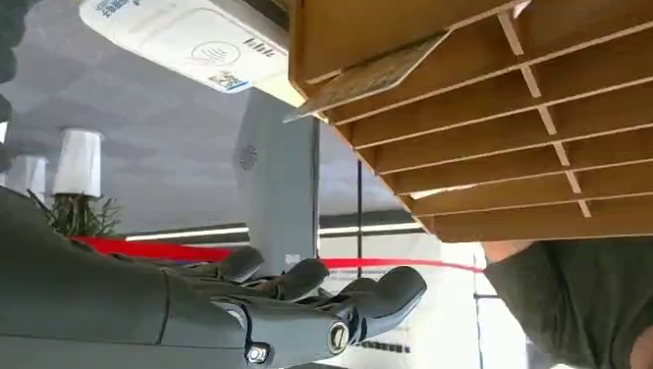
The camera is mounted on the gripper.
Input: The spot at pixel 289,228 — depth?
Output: Roughly 1.391 m
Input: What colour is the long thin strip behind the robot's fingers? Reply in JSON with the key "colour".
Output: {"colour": "red"}
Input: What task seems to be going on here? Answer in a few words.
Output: Handling a card at a divided rack
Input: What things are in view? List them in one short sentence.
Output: There is a dark robot hand, a brown rack with compartments, a thin card, a white device with printed labels, a red strip, a plant, white cup-like objects and part of a person.
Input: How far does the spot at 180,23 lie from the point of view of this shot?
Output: Roughly 0.228 m
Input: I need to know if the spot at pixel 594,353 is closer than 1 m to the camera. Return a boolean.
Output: True
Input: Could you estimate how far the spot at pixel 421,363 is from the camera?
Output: Roughly 4.495 m
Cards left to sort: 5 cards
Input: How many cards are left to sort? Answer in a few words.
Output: 5 cards
